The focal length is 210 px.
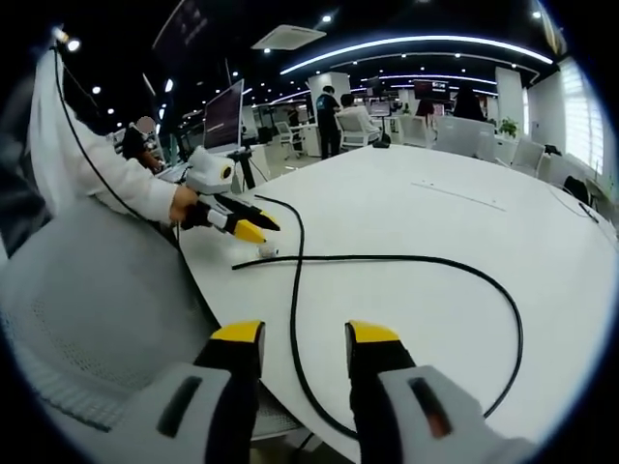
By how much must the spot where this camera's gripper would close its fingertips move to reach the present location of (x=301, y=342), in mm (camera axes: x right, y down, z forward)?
(-12, 57, 73)

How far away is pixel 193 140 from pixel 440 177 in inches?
216.20

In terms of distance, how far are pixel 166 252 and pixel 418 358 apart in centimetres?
46.0

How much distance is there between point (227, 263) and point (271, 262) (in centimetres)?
8.6

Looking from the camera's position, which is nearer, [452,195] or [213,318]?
[213,318]

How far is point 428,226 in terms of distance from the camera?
336 millimetres

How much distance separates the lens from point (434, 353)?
0.498 feet

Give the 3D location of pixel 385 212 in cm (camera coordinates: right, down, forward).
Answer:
(16.0, -4.4, 40.5)

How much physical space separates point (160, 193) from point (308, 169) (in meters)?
0.580

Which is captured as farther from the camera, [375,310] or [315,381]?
[375,310]

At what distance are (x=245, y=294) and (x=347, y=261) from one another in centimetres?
15.8

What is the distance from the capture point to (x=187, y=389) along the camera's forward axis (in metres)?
0.042

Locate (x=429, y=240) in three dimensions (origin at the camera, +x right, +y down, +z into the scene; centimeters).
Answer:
(20.5, 1.2, 30.3)

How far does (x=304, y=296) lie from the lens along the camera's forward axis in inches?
10.11

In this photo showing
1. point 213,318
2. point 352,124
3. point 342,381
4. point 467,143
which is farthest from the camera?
point 352,124

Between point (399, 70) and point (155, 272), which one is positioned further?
point (399, 70)

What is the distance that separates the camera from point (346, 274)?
27.8cm

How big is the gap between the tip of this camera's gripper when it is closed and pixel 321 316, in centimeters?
10.7

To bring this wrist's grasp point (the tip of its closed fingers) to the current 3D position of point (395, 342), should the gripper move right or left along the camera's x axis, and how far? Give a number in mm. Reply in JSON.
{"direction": "right", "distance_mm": 37}

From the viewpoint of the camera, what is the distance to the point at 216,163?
292mm

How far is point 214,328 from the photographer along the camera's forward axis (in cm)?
24.3

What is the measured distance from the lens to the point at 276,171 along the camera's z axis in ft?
12.788

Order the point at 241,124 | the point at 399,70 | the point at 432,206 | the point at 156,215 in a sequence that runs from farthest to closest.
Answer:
the point at 399,70 > the point at 241,124 > the point at 432,206 > the point at 156,215

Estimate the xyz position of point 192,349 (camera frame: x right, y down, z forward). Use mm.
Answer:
(-143, 143, 192)

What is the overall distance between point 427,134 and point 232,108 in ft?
7.126

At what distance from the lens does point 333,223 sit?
1.312ft

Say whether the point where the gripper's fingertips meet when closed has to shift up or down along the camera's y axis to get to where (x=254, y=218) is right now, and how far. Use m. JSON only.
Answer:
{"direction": "up", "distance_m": 0.086}
